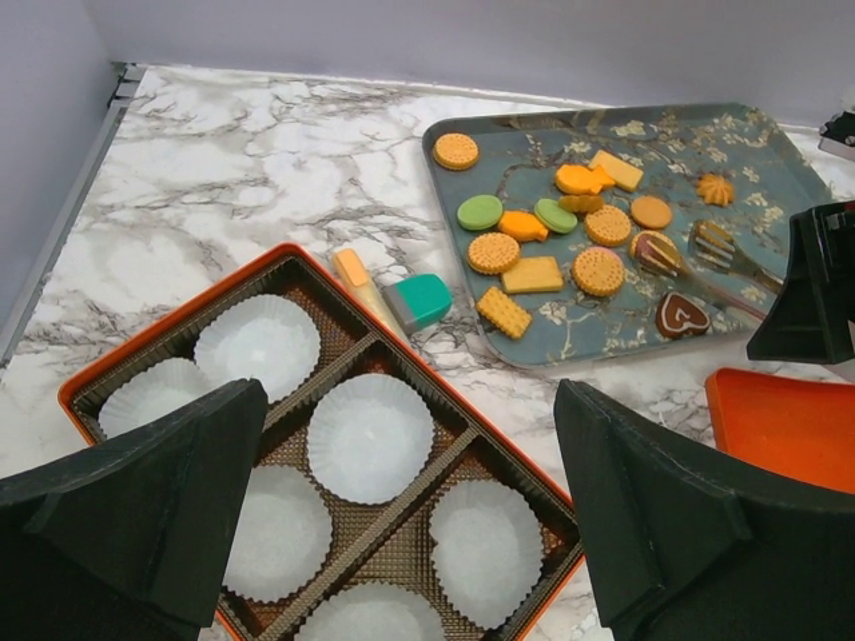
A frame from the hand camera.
from the fingertips, is the paper cup located at (369, 446) under 0.56 metres away
Reply YES or NO.
YES.

tcp to the round orange cookie located at (597, 267) along the approach axis, how far
0.273 metres.

Relative to where the hand is now, is the round orange cookie located at (597, 267) left or right?
Right.

